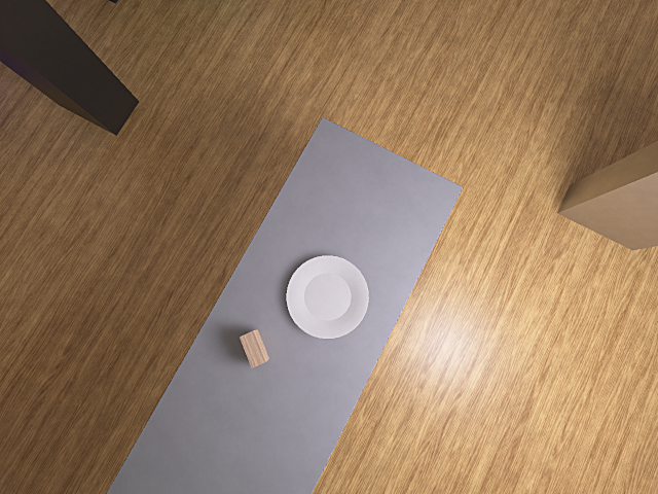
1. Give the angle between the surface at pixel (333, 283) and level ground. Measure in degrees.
0°
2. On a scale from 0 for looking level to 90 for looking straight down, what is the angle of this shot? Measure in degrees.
81°
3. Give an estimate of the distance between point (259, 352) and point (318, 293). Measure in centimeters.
25 centimeters
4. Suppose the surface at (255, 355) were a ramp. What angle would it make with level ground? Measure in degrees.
1°
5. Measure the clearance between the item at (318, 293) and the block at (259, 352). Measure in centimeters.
11 centimeters
